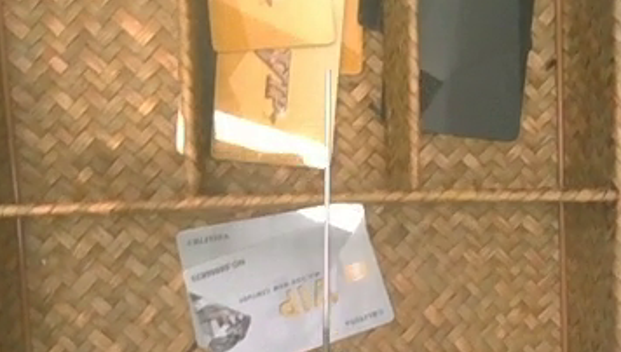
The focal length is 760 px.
Point <145, 27> lies at roughly 0.345 meters from the camera.
Measured from the camera, point <35, 264> is 0.337 meters away.
In camera coordinates, point <468, 211> has a depth of 0.351 meters.
The depth of point <245, 171> is 0.346 meters.
The camera is separated from point <314, 230> by 0.344 meters.
The estimated distance from point <145, 27> to point <35, 264> is 0.115 meters.
